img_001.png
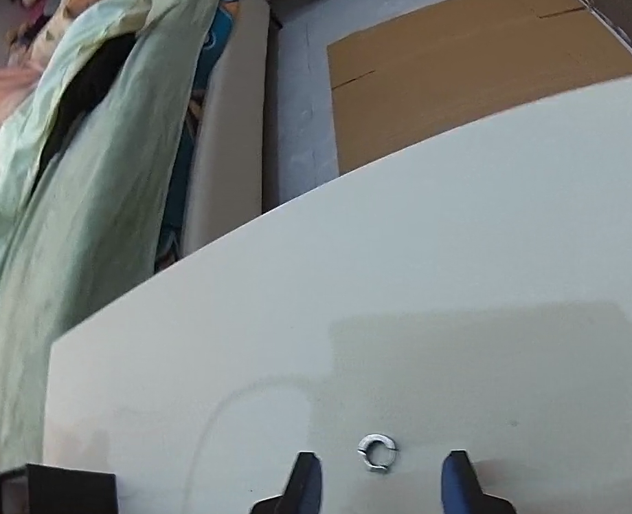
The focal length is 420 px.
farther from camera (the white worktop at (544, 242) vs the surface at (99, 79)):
The surface at (99, 79)
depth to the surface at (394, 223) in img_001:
17.1 centimeters
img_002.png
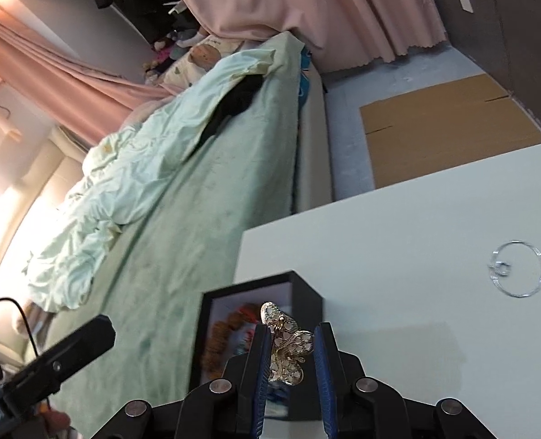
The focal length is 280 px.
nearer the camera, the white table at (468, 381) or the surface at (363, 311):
The white table at (468, 381)
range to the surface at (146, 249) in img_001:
48.4 centimeters
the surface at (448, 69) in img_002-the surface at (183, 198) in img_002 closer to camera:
The surface at (183, 198) in img_002
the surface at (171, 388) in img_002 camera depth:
29.4 centimeters
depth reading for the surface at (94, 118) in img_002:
180.8 centimeters
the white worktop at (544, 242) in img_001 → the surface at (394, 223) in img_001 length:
6.1 centimeters
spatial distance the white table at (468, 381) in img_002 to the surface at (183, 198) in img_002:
58.6 centimeters
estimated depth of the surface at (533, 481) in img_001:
10.0 centimeters
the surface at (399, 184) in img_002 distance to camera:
27.9 centimeters
